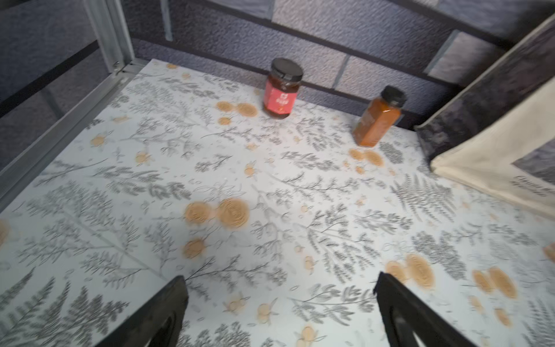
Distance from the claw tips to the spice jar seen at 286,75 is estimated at 291 mm.
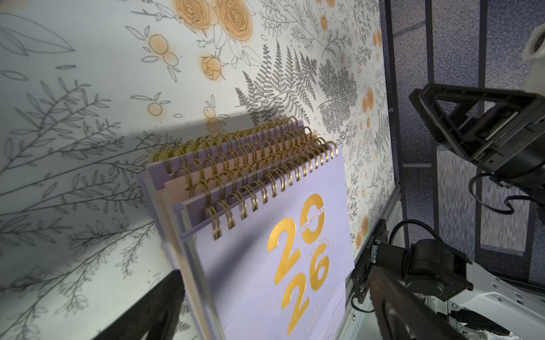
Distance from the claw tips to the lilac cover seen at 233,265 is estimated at 22 mm.
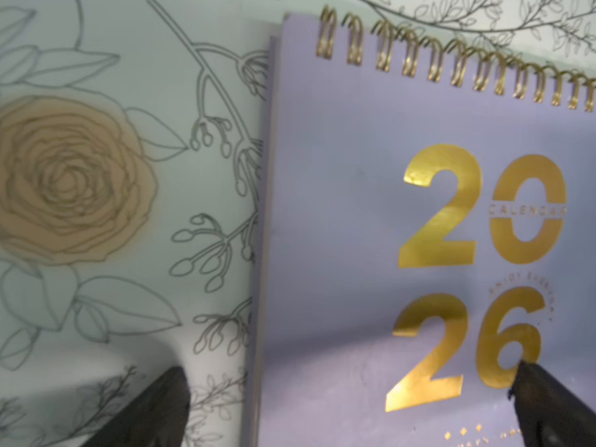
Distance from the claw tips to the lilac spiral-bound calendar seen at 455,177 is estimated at 71 mm.
